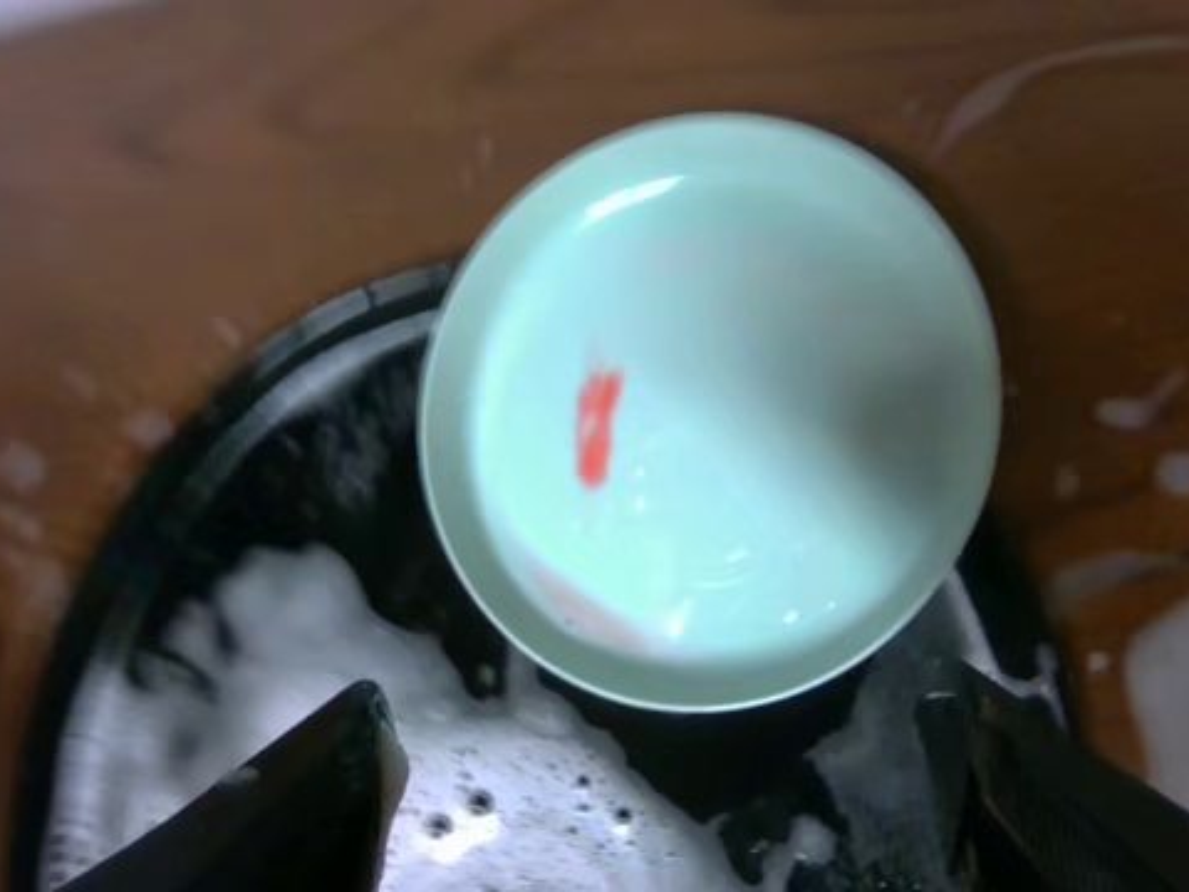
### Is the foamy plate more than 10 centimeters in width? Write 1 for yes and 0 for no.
1

